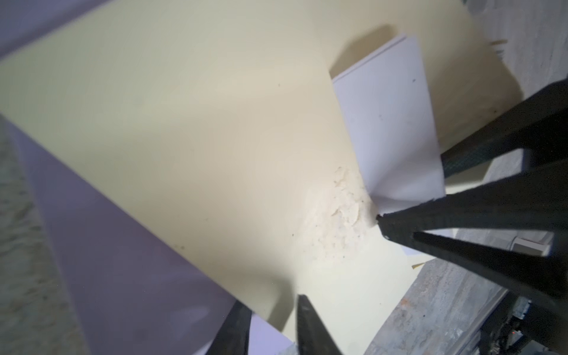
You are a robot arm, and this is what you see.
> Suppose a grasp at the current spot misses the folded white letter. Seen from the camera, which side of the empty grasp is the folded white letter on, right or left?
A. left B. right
B
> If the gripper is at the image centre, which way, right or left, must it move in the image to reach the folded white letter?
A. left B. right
B
